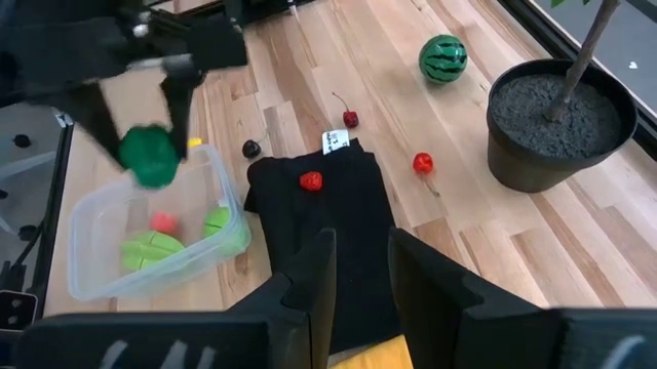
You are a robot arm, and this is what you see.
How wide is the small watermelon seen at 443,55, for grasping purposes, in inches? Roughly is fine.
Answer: 2 in.
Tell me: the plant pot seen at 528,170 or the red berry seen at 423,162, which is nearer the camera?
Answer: The plant pot.
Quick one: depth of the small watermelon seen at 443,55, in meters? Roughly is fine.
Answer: 0.42 m.
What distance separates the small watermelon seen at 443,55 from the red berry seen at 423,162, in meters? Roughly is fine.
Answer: 0.15 m.
